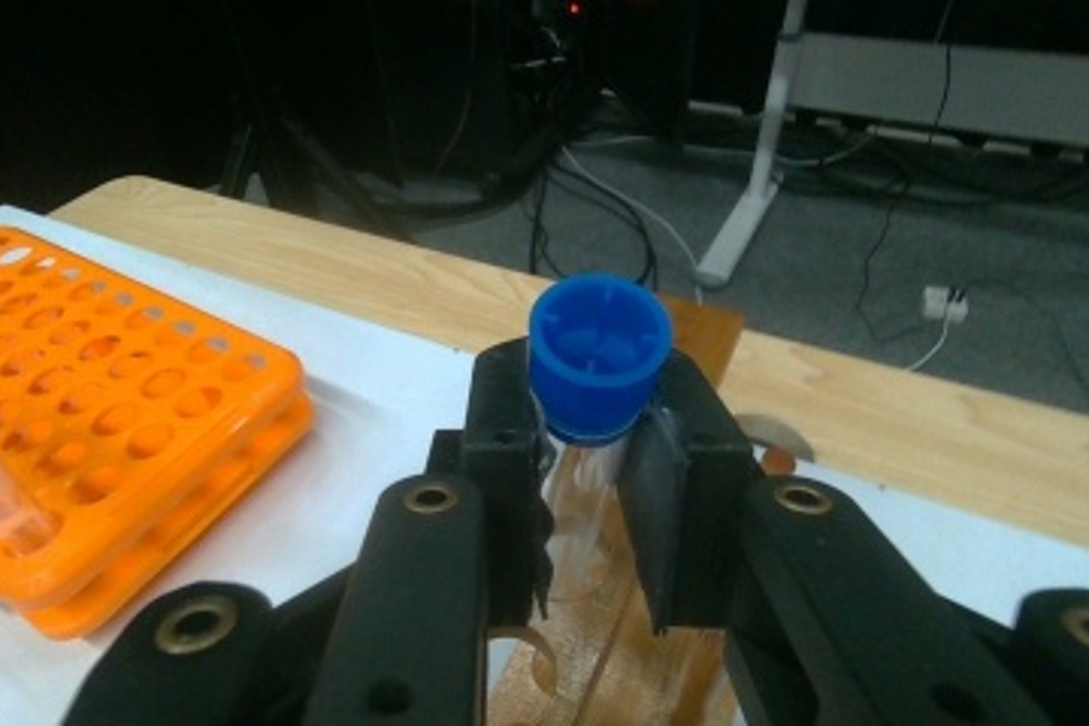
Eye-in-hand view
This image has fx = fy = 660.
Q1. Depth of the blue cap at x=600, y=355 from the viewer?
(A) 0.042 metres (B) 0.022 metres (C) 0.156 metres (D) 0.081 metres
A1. D

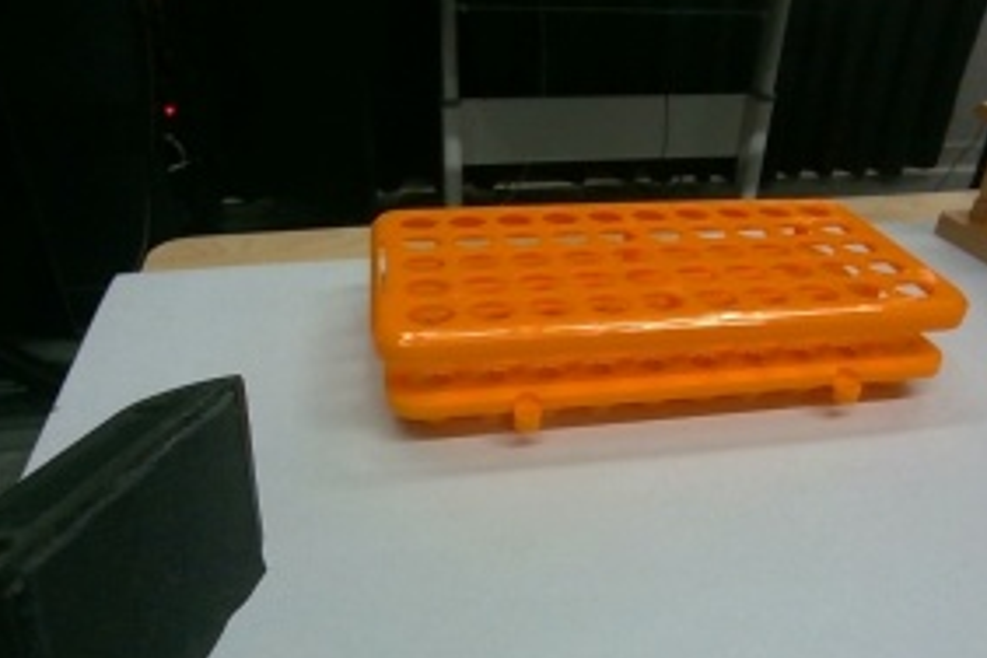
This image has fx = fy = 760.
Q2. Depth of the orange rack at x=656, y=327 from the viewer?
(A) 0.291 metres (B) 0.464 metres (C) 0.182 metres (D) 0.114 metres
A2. A

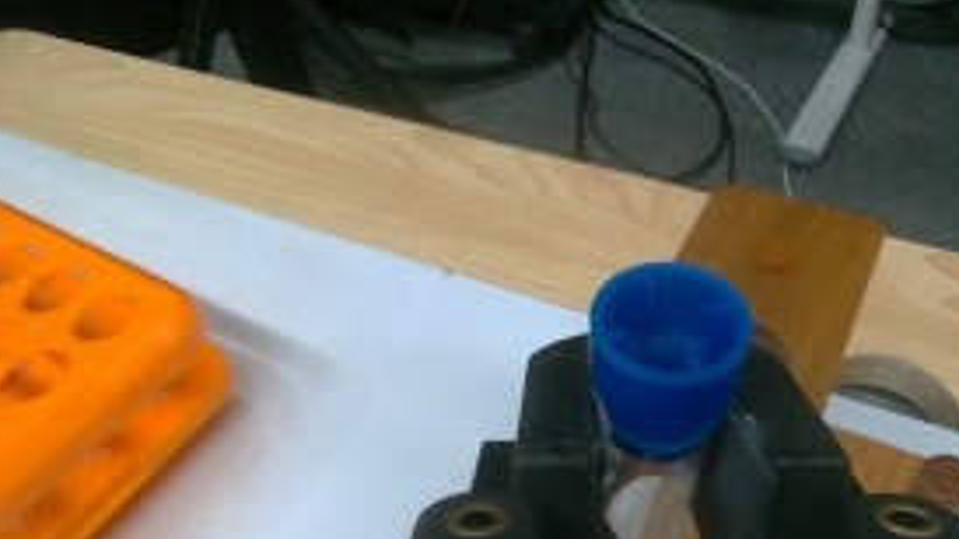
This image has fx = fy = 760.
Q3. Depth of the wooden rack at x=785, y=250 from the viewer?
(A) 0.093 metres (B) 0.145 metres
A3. B

